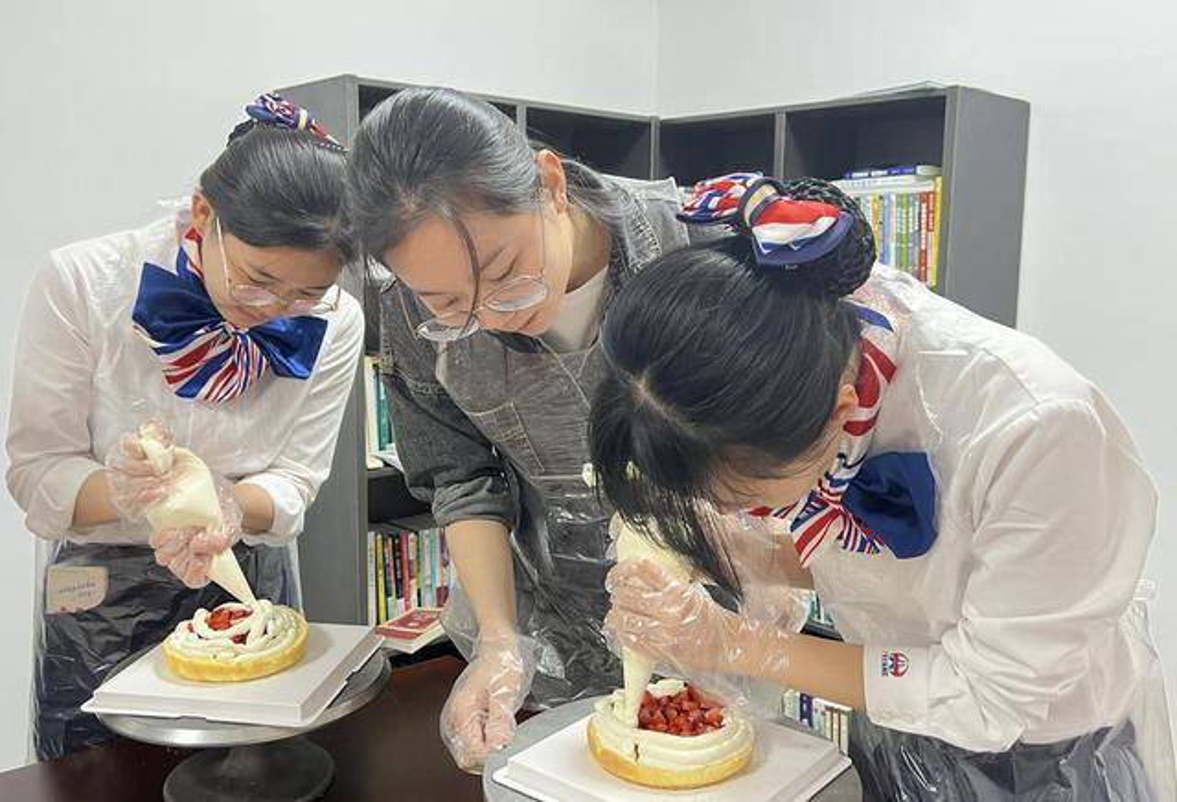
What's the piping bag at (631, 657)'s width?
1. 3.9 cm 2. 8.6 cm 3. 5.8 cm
2
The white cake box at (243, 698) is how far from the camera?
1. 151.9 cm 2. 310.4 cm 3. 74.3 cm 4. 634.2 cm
1
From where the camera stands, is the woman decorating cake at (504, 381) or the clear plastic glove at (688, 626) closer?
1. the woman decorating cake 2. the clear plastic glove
2
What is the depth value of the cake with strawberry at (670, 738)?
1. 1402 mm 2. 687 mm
1
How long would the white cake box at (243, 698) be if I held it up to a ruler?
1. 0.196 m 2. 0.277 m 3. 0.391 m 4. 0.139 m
2
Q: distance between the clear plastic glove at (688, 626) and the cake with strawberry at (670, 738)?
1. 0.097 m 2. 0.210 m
1
